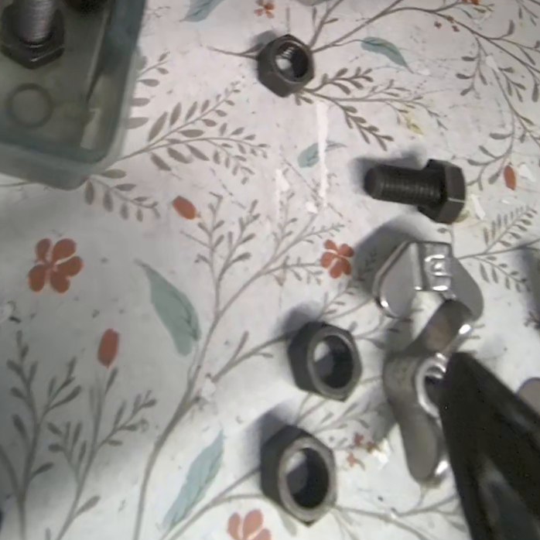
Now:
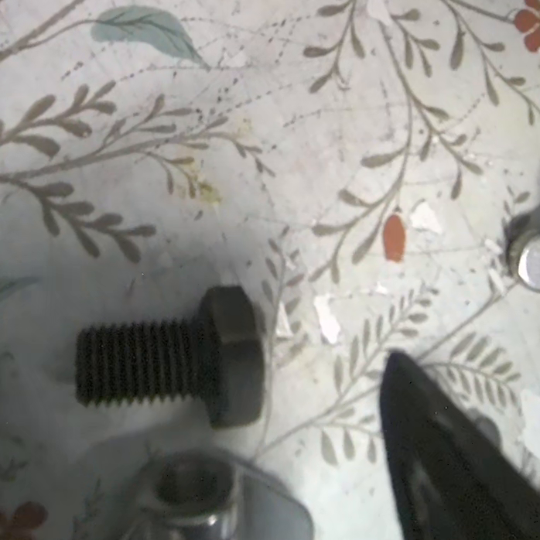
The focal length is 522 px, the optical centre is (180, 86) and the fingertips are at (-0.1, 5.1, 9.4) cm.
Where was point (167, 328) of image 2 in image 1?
[413, 169]
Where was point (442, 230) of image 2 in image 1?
[535, 181]
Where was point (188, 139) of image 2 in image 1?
[405, 102]
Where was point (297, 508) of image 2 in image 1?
[475, 286]
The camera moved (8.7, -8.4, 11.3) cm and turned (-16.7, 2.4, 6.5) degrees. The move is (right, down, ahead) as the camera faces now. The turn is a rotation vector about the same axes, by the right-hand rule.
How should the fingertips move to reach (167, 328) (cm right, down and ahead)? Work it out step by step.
Same point in image 1: (413, 169)
Lens distortion: small
Corrected for the turn = (413, 169) rotated by (16.7, -2.4, -6.5) degrees = (387, -9)
Disparity in y = -9 - 328 = -337 px
Pixels from centre = -9 - 86 = -95 px
Depth = (focal length * move down - pixels from centre * move ahead) / disparity = (522 * (-8.4) - (-95) * 11.3) / (-337) = (-4384.8 - (-1073.5)) / (-337) = -3311.3 / (-337) = 9.8 cm
Right of the camera: about -0.3 cm
Down from the camera: about 4.3 cm
From the fingertips = (right, down, depth) - fingertips = (-0.3, 4.3, 9.8) - (-0.1, 5.1, 9.4) = (-0.2, -0.8, 0.4) cm
Between the fingers? maybe
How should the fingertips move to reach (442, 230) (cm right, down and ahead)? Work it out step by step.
Same point in image 1: (535, 181)
Lens distortion: small
Corrected for the turn = (535, 181) rotated by (16.7, -2.4, -6.5) degrees = (504, -11)
Disparity in y = -11 - 230 = -241 px
Pixels from centre = -11 - 86 = -97 px
Depth = (focal length * move down - pixels from centre * move ahead) / disparity = (522 * (-8.4) - (-97) * 11.3) / (-241) = (-4384.8 - (-1096.1)) / (-241) = -3288.7 / (-241) = 13.6 cm
Right of the camera: about 6.8 cm
Down from the camera: about 3.5 cm
From the fingertips = (right, down, depth) - fingertips = (6.8, 3.5, 13.6) - (-0.1, 5.1, 9.4) = (6.9, -1.6, 4.2) cm
Between the fingers? no
